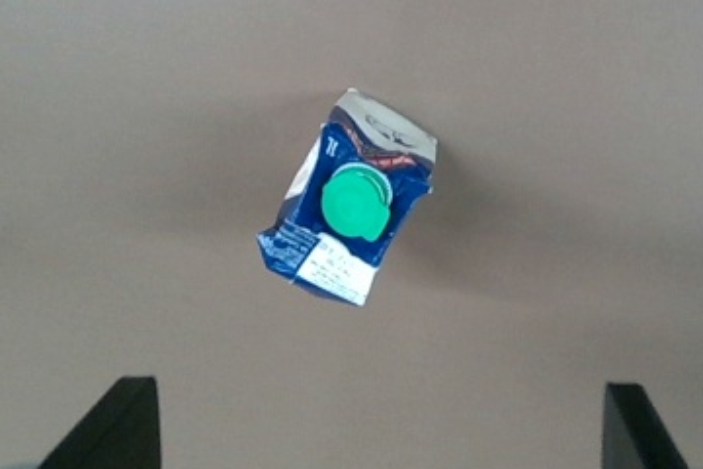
How wide does the hand have to open to take the green cap?
(1) 5.5 centimetres
(2) 3.2 centimetres
Answer:
2
